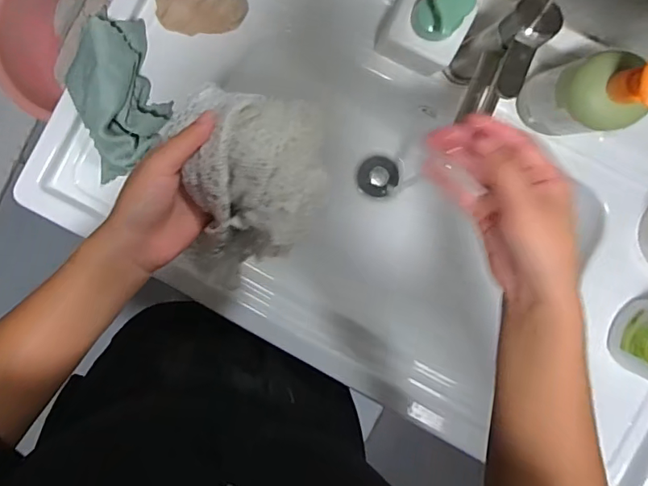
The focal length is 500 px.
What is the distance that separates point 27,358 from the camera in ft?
1.058

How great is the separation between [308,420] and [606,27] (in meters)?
0.500

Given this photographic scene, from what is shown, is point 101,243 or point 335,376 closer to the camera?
point 101,243

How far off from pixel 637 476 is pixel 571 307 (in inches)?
16.06

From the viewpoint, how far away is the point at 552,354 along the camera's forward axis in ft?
1.247

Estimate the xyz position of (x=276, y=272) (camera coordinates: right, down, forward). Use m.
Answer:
(-0.059, 0.034, 0.605)

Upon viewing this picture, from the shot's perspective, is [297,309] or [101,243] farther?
[297,309]

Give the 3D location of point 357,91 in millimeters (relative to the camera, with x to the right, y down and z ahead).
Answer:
(44, -210, 696)

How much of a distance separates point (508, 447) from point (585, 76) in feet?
1.099

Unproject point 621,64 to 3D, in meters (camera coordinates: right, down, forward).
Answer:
(0.259, -0.161, 0.484)

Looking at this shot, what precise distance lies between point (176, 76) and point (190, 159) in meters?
0.319

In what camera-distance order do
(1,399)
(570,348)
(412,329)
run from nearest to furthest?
(1,399) < (570,348) < (412,329)

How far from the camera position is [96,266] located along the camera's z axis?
13.08 inches

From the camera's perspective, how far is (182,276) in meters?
0.577

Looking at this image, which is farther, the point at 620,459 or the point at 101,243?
the point at 620,459

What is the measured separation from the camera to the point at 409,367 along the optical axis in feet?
2.584

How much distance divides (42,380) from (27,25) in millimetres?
901

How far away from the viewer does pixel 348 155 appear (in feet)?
2.442

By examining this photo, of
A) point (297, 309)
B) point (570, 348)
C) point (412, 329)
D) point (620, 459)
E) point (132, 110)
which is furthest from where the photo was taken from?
point (412, 329)

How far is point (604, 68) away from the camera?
49.2 cm

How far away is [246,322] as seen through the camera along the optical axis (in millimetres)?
592

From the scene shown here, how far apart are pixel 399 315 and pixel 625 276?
278 mm

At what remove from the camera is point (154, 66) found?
584mm
